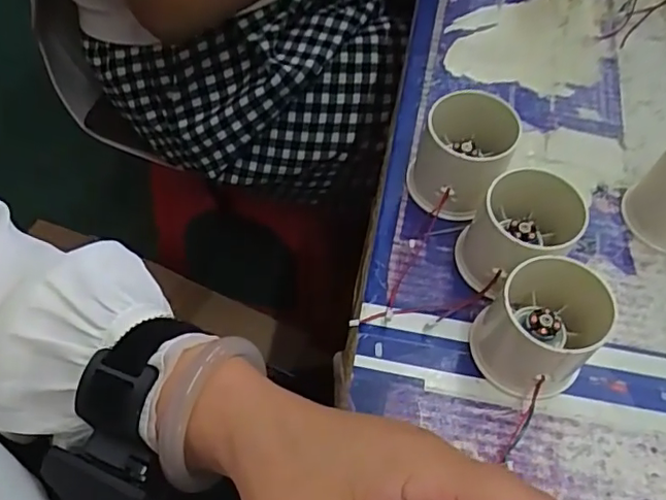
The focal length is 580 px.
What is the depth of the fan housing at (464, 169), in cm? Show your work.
Opposite edges: (494, 95), (438, 218)
Physical span ≈ 7.7 cm
Span in the image = √((494 − 438)² + (218 − 95)²) = 135 px
Depth = focal length × physical span / span in the image = 580 × 7.7 / 135 = 33.1 cm
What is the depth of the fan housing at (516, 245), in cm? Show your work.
Opposite edges: (454, 255), (585, 200)
Physical span ≈ 7.5 cm
Span in the image = √((585 − 454)² + (255 − 200)²) = 142 px
Depth = focal length × physical span / span in the image = 580 × 7.5 / 142 = 30.6 cm
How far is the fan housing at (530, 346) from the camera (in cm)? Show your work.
Opposite edges: (588, 267), (496, 387)
Physical span ≈ 7.5 cm
Span in the image = √((588 − 496)² + (387 − 267)²) = 151 px
Depth = focal length × physical span / span in the image = 580 × 7.5 / 151 = 28.8 cm
